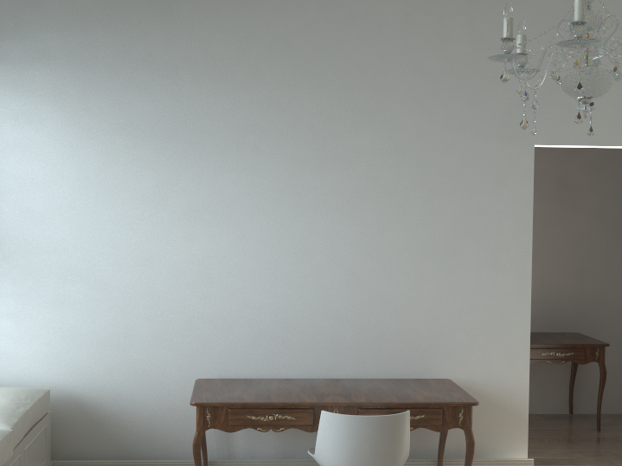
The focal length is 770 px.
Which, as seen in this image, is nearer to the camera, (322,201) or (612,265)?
(322,201)

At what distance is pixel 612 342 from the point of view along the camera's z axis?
20.6ft

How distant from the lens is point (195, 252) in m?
4.33

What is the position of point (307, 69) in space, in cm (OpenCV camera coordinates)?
(-2, -93, 436)

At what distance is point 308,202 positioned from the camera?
4.38 m

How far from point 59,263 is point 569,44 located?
3.02m

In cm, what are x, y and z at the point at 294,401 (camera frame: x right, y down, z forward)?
(-8, 83, 379)

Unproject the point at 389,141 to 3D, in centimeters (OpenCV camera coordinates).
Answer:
(45, -52, 442)

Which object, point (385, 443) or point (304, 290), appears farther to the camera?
point (304, 290)

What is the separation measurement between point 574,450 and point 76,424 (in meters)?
3.29

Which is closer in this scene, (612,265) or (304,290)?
(304,290)

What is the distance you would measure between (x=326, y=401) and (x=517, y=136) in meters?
1.91

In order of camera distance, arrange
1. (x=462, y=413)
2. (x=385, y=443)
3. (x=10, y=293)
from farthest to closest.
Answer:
(x=10, y=293), (x=462, y=413), (x=385, y=443)

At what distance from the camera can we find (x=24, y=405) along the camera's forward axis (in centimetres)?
374

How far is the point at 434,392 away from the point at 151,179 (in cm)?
193

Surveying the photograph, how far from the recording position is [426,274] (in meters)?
4.46

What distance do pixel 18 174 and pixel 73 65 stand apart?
684 mm

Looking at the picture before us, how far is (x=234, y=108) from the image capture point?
433 centimetres

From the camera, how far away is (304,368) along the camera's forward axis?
14.5ft

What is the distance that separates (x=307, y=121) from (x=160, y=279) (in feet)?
4.03

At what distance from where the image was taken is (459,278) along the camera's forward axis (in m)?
4.48

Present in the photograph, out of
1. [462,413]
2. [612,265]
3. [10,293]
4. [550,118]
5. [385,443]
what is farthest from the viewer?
[612,265]

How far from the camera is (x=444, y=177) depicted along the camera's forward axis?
445cm
